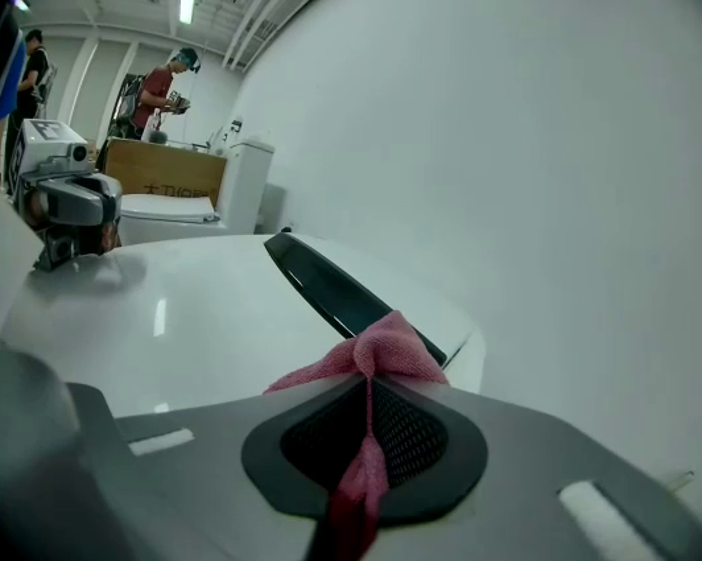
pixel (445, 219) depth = 0.371 m
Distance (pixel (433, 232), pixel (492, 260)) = 0.133 m
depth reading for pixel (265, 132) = 1.038 m
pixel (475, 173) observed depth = 0.319 m
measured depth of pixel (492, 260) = 0.314 m
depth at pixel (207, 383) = 0.103 m
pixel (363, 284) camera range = 0.224 m
